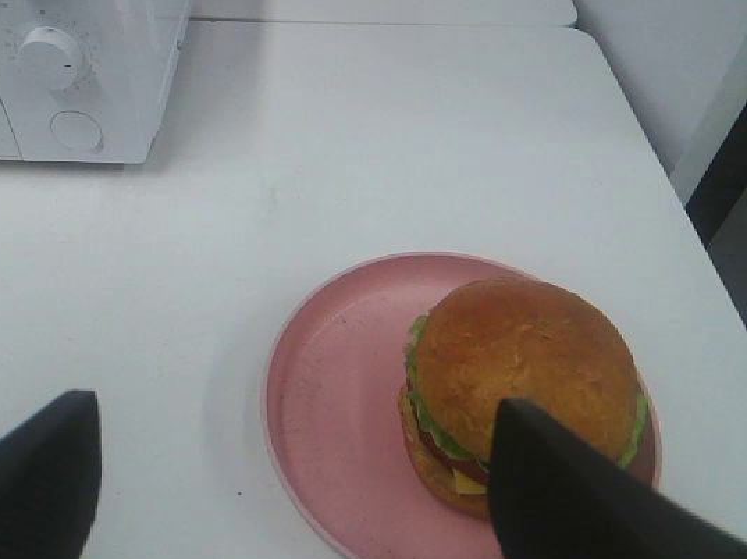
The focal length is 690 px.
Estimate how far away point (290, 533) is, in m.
0.352
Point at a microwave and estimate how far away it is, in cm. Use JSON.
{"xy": [25, 52], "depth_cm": 43.7}
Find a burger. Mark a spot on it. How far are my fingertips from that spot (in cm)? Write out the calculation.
Where the fingertips would meet: at (303, 443), depth ≈ 12.0 cm
Burger: at (525, 384), depth ≈ 28.1 cm
Forward = object depth - fingertip depth = 28.1 - 12.0 = 16.1 cm
Right of the fingertips ≈ 8.9 cm
Down from the fingertips ≈ 1.8 cm
Distance = √(forward² + right² + down²) = √(16.1² + 8.9² + 1.8²) = 18.5 cm
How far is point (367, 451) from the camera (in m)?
0.374
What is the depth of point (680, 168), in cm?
57.2
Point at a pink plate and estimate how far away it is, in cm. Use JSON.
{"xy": [331, 413], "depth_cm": 38.9}
